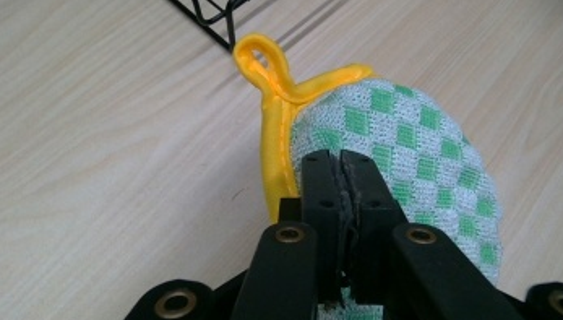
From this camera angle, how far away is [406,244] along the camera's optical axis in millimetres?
69

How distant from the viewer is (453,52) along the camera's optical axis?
248 mm

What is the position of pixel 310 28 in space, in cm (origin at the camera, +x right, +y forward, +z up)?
(2.1, 25.2, 9.4)

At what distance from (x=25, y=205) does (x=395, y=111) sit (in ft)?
0.638

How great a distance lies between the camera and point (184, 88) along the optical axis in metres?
0.228

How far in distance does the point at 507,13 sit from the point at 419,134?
0.213 m

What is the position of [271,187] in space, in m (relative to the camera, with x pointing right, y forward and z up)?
(-0.003, 0.127, -0.010)

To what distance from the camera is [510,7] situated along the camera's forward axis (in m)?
0.271

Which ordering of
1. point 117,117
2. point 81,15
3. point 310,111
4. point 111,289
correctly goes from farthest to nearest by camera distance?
point 81,15 > point 117,117 > point 111,289 > point 310,111

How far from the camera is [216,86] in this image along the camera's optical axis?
0.229 m

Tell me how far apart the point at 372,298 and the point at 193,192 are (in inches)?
5.52

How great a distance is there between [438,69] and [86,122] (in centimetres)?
23.2

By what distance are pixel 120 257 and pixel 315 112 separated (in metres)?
0.129

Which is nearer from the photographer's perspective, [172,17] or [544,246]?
[544,246]

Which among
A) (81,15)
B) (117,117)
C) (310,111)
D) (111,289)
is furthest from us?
(81,15)

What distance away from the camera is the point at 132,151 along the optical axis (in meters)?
0.209

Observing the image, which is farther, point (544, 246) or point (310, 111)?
point (544, 246)

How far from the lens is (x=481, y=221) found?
0.435 feet

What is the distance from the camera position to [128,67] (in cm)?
23.2

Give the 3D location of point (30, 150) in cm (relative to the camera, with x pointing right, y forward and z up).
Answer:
(-14.1, 20.7, 0.5)

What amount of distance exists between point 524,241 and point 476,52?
0.450 feet

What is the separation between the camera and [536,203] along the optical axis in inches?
8.15

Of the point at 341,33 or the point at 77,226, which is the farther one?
the point at 341,33
